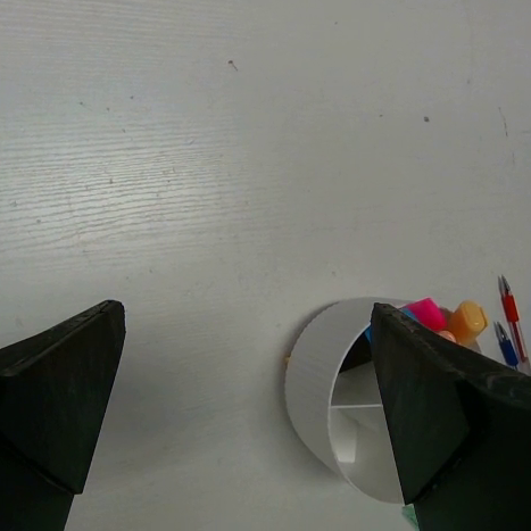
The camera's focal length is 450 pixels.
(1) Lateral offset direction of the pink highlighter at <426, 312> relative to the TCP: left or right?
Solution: right
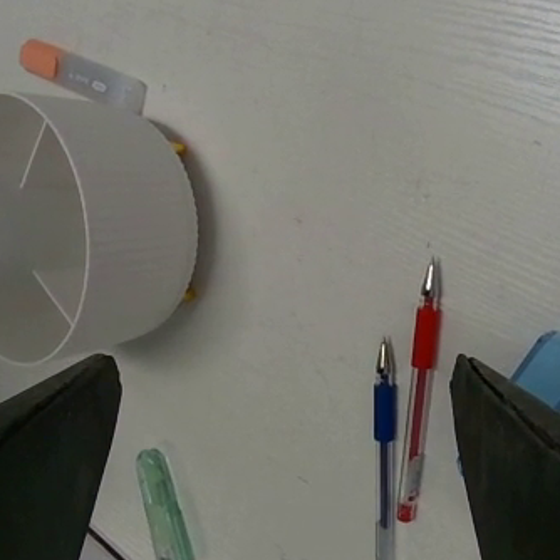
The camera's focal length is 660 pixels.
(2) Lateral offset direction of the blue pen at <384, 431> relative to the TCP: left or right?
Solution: right
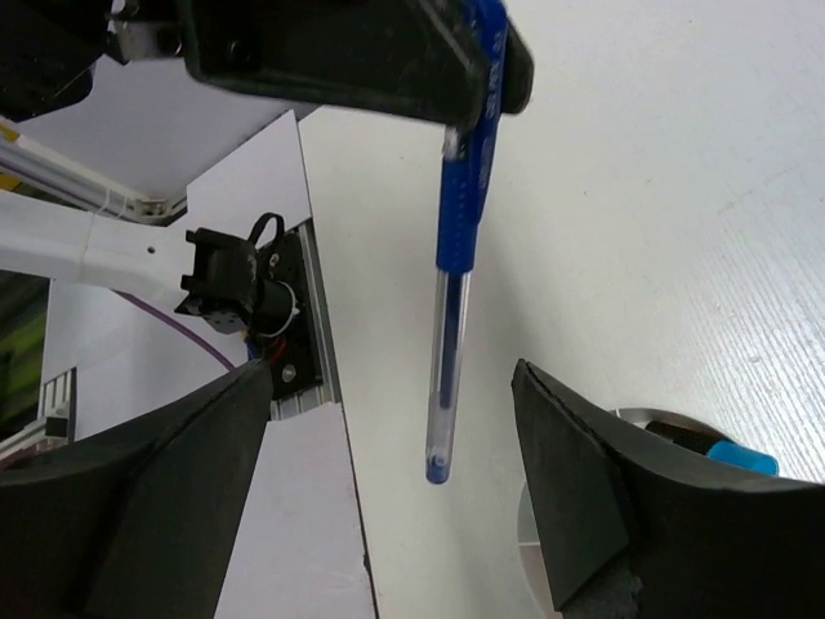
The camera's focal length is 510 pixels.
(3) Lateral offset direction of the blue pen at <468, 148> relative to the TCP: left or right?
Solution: right
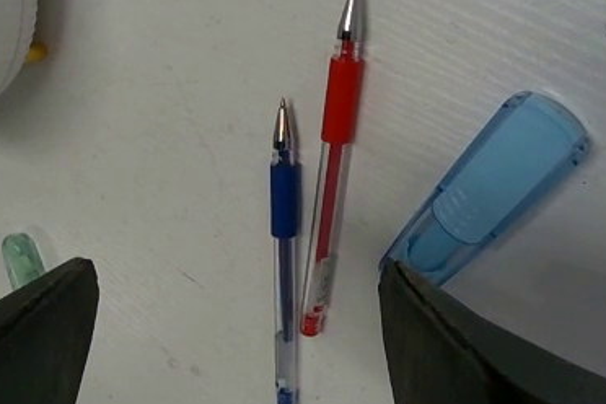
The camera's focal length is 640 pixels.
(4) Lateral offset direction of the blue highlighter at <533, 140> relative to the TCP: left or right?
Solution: right
